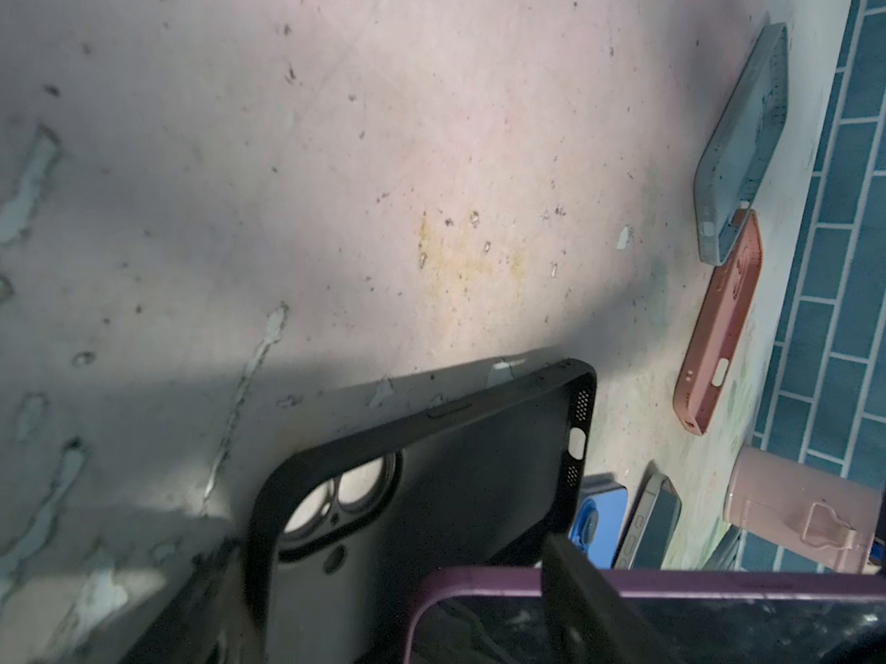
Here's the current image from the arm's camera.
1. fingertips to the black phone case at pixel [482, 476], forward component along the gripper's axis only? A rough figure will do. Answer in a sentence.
For the fingertips to be even with the black phone case at pixel [482, 476], the arm must advance 47 millimetres.
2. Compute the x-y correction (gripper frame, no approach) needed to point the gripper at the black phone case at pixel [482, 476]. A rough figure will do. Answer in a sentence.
The sideways and vertical offset from the gripper's axis to the black phone case at pixel [482, 476] is 32 millimetres right and 29 millimetres down.
